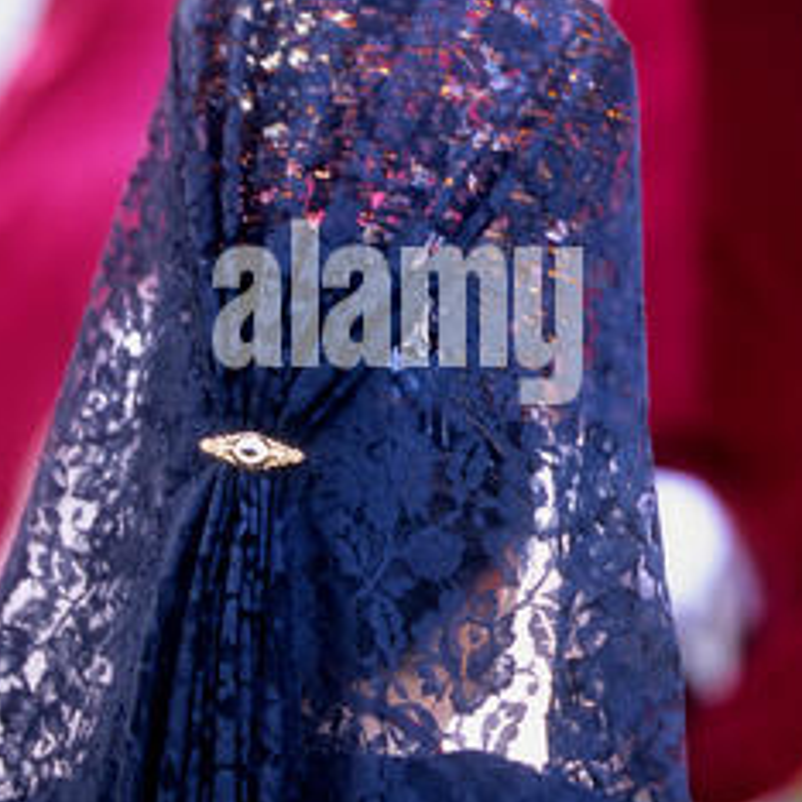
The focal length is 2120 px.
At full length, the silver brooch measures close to 53 mm.
